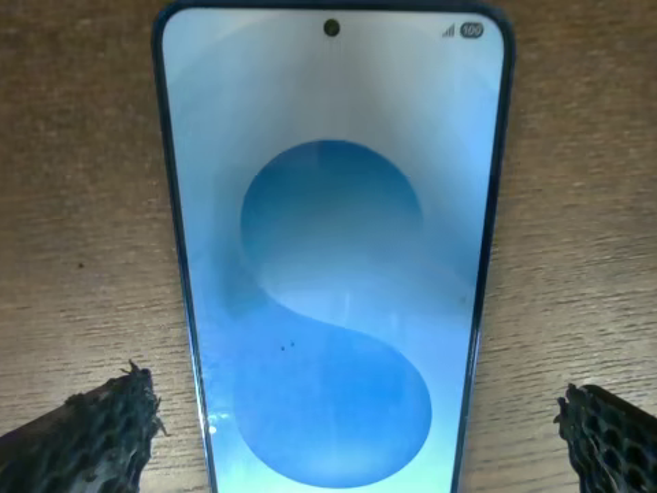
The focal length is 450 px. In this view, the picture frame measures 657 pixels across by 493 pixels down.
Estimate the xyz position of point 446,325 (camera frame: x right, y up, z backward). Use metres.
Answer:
(0.031, -0.021, -0.114)

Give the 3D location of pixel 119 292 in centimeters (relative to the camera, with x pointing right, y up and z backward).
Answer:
(-5.7, -1.3, -12.7)

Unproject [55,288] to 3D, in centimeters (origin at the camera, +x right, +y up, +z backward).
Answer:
(-7.5, -1.2, -12.8)

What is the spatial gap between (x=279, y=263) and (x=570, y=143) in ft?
0.253

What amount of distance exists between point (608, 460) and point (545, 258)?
5.2cm

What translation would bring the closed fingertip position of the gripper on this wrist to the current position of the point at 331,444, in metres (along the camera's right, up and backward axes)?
(-0.006, -0.024, -0.036)

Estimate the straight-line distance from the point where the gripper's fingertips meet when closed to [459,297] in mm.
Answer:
38

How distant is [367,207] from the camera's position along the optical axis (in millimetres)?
106

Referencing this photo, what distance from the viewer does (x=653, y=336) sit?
0.388ft

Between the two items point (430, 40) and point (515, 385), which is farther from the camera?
point (515, 385)

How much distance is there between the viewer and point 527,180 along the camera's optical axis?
0.107 metres

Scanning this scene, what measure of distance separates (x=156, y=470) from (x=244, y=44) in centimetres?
13.3

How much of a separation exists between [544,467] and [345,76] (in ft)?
0.437

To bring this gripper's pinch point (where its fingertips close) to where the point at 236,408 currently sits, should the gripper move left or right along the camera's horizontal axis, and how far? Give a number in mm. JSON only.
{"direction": "left", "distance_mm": 34}

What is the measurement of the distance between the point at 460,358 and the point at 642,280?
2.13 inches

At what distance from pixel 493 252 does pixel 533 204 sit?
0.016m

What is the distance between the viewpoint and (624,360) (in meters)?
0.121

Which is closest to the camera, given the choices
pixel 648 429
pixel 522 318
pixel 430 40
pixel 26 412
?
pixel 648 429

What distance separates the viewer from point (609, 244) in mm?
111

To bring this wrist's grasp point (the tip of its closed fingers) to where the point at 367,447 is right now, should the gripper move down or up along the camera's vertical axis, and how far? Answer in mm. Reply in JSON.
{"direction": "down", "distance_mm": 25}

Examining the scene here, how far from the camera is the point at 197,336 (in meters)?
0.124

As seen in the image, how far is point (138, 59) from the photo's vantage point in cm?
10.6

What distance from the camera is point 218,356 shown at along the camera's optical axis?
0.125 m

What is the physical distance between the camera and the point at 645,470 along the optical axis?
0.067m

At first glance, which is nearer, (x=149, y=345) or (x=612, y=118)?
(x=612, y=118)

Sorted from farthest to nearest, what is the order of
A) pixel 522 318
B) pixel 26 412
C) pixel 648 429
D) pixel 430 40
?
pixel 26 412 → pixel 522 318 → pixel 430 40 → pixel 648 429

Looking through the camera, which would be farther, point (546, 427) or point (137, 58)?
point (546, 427)
